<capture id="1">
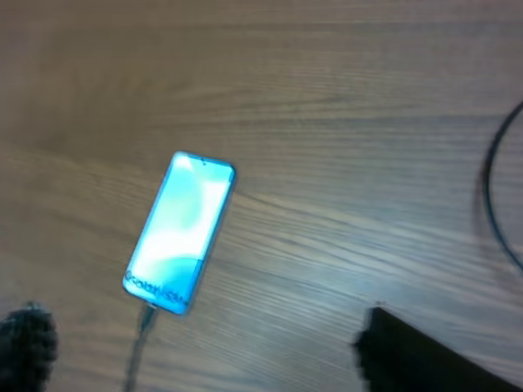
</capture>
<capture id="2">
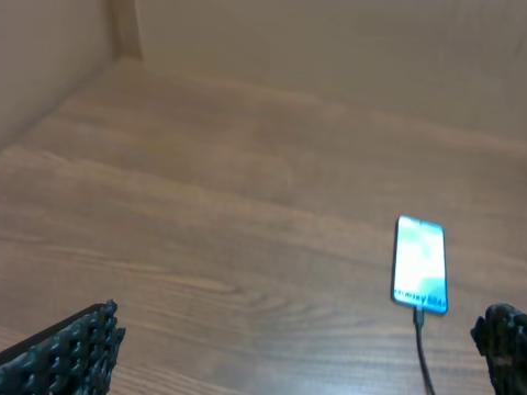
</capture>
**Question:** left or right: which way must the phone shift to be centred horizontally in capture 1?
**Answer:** right

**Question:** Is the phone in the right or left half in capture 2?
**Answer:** right

